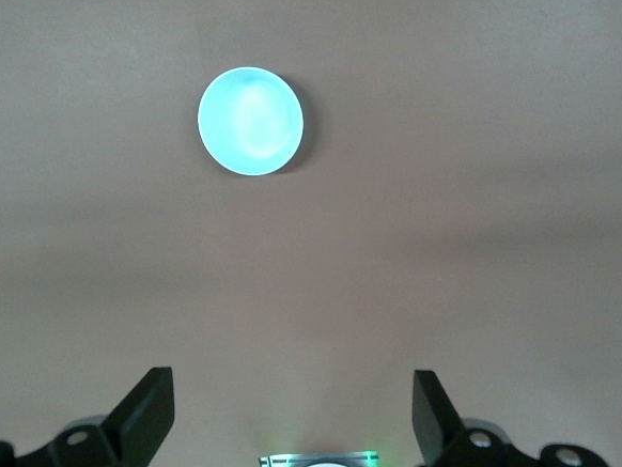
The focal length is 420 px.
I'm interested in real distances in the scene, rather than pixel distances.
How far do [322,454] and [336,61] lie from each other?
1.976 ft

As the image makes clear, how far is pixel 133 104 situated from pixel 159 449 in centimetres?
55.4

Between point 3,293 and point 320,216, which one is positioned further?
point 3,293

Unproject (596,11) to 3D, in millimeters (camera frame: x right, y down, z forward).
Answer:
(320, -249, 446)

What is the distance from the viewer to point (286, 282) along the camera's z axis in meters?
0.581

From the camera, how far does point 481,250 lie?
549mm

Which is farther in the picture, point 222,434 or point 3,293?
point 222,434

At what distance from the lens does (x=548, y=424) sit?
2.097ft

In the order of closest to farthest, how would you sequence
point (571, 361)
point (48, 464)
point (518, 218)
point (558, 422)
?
point (48, 464), point (518, 218), point (571, 361), point (558, 422)

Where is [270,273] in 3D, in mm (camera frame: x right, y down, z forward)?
(-55, 55, 578)

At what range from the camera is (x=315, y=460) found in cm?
68.2

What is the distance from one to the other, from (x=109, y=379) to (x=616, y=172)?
0.779 metres

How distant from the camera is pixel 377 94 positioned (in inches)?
19.33

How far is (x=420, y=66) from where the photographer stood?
477 mm

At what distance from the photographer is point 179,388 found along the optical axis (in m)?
0.654

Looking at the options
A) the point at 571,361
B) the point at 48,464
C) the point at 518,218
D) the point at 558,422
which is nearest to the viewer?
the point at 48,464

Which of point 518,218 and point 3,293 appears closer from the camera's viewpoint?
point 518,218

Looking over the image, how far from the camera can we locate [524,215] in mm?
529

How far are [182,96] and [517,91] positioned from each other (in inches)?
15.90

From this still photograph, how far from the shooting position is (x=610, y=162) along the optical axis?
50.1 cm

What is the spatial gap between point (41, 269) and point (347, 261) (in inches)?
17.16

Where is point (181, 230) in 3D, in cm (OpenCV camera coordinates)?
(-17.5, -0.4, 56.4)

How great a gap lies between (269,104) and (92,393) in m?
0.535
